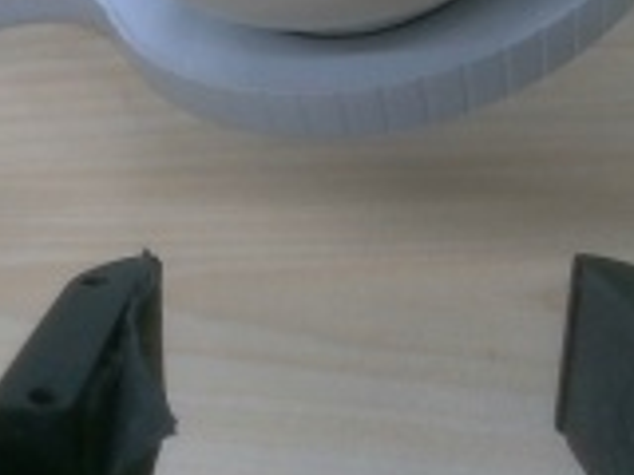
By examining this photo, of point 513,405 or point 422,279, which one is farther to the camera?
point 422,279

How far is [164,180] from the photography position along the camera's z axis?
0.747ft

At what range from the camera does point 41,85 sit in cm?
26.4

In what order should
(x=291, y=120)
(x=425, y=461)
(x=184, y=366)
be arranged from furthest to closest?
(x=291, y=120) → (x=184, y=366) → (x=425, y=461)

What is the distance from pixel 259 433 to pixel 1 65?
163 mm

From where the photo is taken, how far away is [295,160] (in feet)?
0.729

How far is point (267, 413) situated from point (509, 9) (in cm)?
11.6

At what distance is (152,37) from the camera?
9.51 inches

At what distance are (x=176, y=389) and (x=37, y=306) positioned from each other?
47 millimetres

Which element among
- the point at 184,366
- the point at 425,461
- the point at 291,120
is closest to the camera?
the point at 425,461

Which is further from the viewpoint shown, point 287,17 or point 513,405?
point 287,17

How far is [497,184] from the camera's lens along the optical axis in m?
0.203

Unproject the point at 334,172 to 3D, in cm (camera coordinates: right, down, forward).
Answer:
(0.4, -1.6, 21.7)

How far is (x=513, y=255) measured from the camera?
0.625ft

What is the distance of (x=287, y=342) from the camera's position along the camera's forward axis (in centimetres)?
18.9

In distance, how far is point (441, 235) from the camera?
0.198m

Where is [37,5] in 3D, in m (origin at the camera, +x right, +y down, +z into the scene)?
(-0.092, -0.076, 0.280)

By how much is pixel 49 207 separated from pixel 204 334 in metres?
0.066

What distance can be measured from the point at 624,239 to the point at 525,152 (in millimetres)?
33

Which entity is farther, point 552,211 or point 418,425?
point 552,211

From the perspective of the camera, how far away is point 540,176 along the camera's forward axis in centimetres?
20.2

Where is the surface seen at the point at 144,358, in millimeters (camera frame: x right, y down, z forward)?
(-18, 13, 91)
